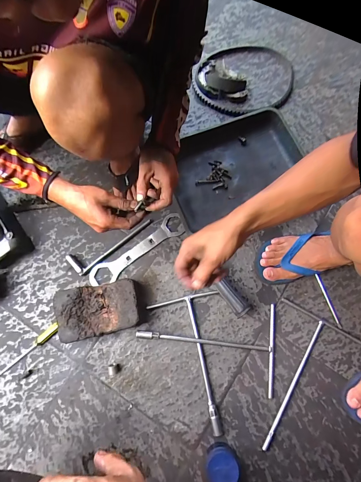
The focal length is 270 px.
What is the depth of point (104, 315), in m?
0.562
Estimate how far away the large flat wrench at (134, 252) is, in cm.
65.0
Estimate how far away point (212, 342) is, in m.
0.574
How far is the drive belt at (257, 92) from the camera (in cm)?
78.0
